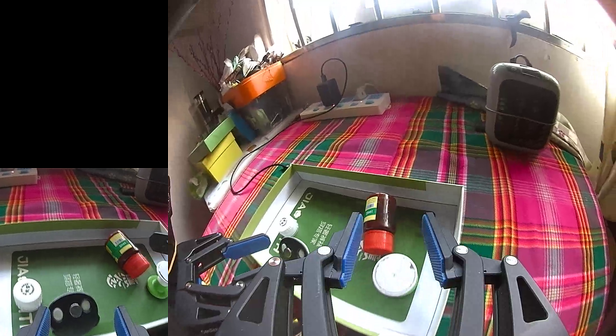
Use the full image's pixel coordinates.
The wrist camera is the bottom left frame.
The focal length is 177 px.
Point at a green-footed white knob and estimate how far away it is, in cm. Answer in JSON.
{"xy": [163, 278], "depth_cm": 17.3}
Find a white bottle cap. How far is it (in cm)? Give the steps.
Position in the image: (27, 293)
Endpoints: (27, 277), (27, 312)
Span in pixels = 312 - 277 = 35 px
True span: about 3.3 cm
Depth = focal length * true span / span in pixels = 177 * 3.3 / 35 = 16.7 cm
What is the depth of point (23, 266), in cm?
19.6
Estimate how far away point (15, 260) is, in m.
0.20
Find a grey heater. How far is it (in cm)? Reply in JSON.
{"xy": [161, 177], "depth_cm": 30.9}
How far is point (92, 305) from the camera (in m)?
0.16
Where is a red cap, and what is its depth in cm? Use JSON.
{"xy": [136, 264], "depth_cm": 19.4}
